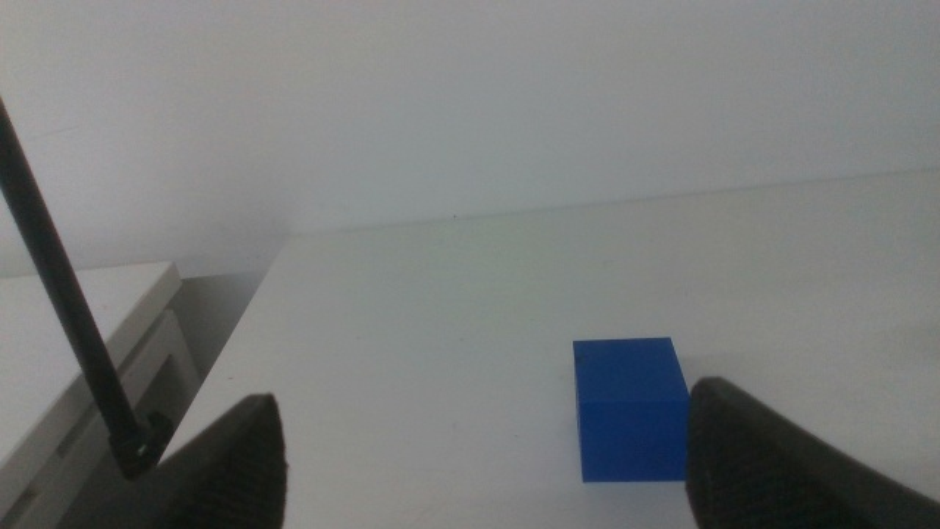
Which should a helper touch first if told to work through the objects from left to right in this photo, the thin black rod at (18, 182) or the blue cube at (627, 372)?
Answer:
The thin black rod
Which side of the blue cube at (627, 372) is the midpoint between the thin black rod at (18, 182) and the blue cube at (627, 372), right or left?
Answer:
Left
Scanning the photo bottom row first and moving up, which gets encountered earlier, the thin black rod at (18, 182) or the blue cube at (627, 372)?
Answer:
The blue cube
